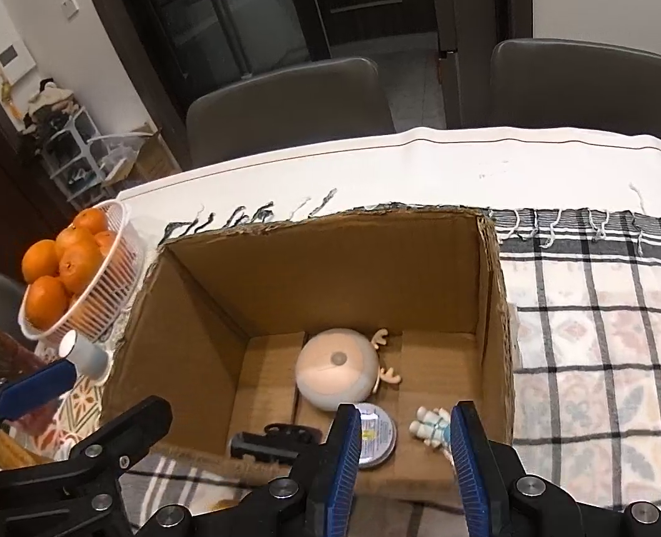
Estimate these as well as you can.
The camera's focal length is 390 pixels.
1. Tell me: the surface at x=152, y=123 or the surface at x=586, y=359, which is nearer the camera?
surface at x=586, y=359
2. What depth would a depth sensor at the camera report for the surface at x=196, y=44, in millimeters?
1359
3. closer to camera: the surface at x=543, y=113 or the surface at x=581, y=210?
surface at x=581, y=210
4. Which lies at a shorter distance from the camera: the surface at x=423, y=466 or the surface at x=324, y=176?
surface at x=423, y=466
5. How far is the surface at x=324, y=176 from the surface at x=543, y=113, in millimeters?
348
